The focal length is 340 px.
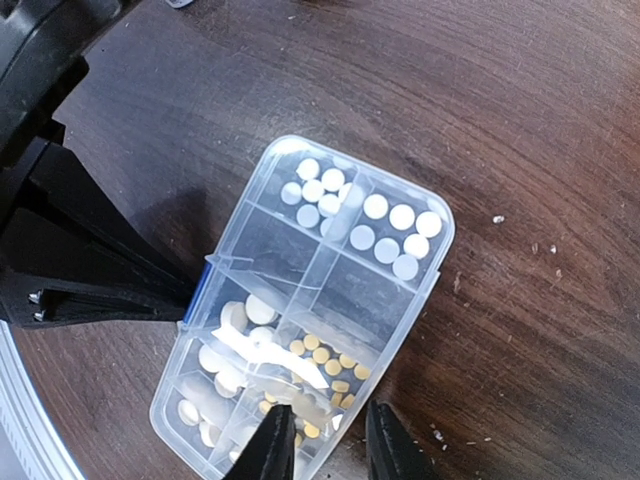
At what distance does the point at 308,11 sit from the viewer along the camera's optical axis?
13.8cm

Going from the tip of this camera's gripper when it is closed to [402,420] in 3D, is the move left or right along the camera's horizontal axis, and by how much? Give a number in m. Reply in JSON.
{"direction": "right", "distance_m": 0.025}

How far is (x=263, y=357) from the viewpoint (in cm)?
11.3

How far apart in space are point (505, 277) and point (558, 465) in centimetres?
7.3

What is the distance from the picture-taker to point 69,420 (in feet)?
0.537

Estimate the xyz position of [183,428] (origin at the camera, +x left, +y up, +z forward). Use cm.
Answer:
(5.8, -7.8, 11.5)

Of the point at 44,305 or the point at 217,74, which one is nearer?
the point at 44,305

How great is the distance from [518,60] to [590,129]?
3.8 cm

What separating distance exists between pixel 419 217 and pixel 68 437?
0.266 meters

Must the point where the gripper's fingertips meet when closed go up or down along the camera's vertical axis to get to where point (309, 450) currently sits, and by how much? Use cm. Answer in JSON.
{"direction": "down", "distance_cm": 2.0}

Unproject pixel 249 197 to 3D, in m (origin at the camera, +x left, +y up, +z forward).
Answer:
(0.028, 0.015, 0.123)

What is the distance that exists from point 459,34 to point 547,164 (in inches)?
2.48

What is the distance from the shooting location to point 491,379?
0.094m

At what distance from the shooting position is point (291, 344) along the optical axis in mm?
112

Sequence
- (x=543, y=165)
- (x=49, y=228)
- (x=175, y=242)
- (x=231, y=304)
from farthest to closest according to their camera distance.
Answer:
(x=175, y=242)
(x=231, y=304)
(x=543, y=165)
(x=49, y=228)

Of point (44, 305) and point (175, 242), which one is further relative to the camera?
point (175, 242)

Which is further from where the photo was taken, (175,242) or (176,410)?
(175,242)

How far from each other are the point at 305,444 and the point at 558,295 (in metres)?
0.099

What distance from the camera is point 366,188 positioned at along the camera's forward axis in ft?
0.371

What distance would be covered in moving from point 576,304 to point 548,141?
0.056 metres

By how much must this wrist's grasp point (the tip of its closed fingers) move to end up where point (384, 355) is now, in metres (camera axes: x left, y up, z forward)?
(-0.017, 0.017, 0.010)

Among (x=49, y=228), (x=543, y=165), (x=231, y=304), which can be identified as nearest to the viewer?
(x=49, y=228)

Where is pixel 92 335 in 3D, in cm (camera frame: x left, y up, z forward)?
(13.4, -5.7, 15.9)

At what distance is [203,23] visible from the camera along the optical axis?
163 mm

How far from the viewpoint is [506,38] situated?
4.18 inches

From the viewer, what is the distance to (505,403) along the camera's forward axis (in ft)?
0.300

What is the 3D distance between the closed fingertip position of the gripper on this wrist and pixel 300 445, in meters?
0.024
